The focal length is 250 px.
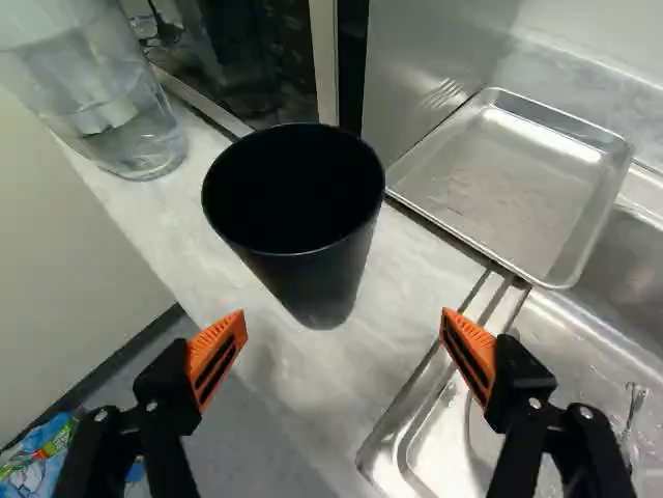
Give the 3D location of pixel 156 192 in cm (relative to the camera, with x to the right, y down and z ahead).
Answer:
(-25.4, -9.1, 33.5)

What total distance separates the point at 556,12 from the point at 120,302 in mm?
1280

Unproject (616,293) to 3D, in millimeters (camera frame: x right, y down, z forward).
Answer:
(441, 55, 384)

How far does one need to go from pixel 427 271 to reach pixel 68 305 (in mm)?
1006

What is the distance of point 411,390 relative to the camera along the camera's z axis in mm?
217

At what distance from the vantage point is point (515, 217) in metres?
0.31

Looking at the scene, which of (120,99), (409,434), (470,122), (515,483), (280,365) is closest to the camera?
(515,483)

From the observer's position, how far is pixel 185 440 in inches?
32.89

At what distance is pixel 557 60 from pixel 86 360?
1.50m

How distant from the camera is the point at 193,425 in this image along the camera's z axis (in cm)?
11.9

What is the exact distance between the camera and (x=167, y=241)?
0.978 ft

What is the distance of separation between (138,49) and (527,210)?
495 millimetres

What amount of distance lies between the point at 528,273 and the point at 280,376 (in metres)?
0.28

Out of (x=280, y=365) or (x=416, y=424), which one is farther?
(x=280, y=365)

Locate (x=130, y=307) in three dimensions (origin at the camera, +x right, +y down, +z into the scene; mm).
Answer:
(-757, 174, 868)

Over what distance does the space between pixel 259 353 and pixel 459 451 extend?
189 millimetres

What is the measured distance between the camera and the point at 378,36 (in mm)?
167

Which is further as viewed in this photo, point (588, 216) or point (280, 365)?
point (588, 216)

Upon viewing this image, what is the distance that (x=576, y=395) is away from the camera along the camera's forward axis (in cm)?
39.8

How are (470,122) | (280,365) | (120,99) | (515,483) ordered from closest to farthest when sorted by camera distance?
(515,483)
(280,365)
(120,99)
(470,122)

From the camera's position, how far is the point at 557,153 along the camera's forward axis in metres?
0.37

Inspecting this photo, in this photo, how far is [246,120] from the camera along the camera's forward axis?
0.976ft

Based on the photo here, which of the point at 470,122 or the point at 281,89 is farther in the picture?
the point at 470,122
